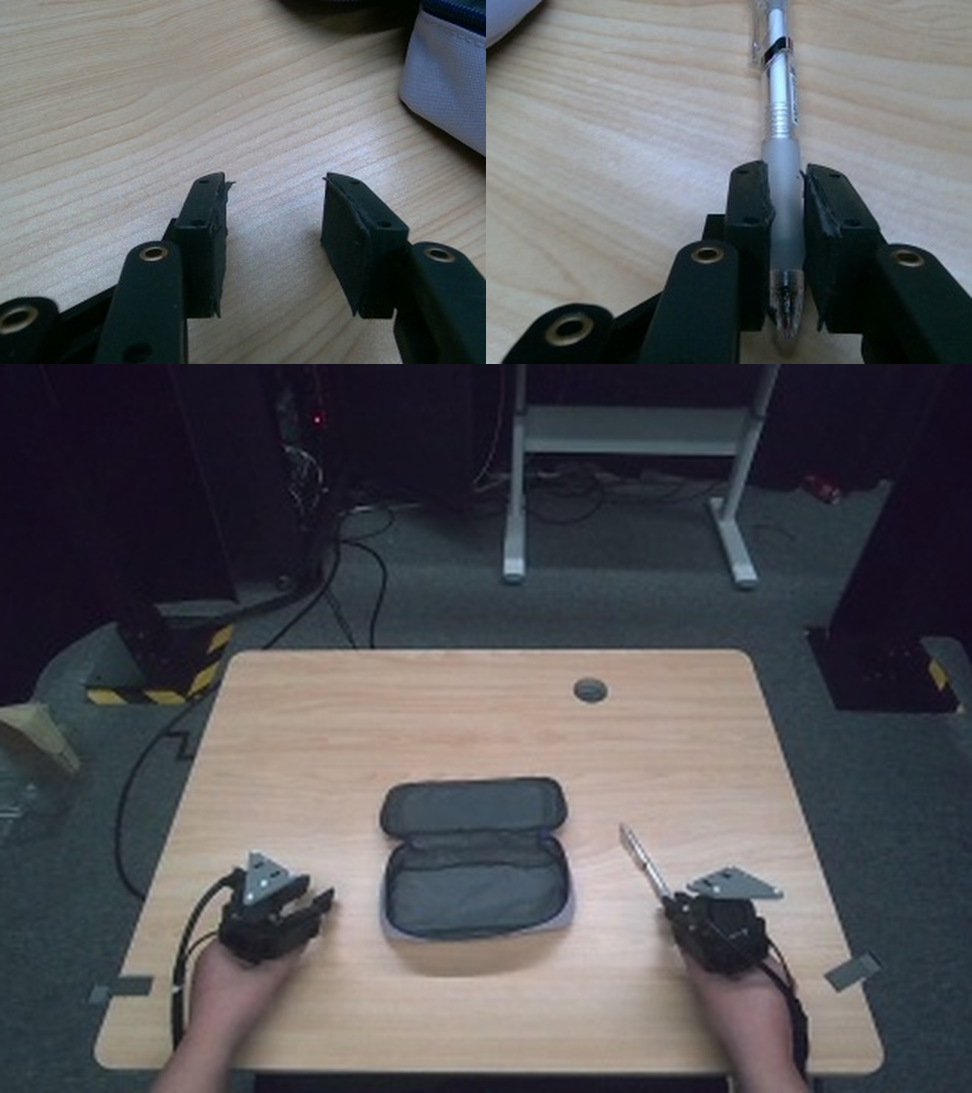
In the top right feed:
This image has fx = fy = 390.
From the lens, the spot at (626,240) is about 11.1 centimetres away.
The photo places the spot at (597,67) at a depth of 14.2 centimetres.
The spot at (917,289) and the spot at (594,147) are 10.2 centimetres apart.
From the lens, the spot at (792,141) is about 10.0 centimetres away.
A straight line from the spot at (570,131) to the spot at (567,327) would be 8.3 centimetres long.
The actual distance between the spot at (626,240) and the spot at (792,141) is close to 5.4 centimetres.
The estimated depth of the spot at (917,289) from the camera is 6.0 centimetres.
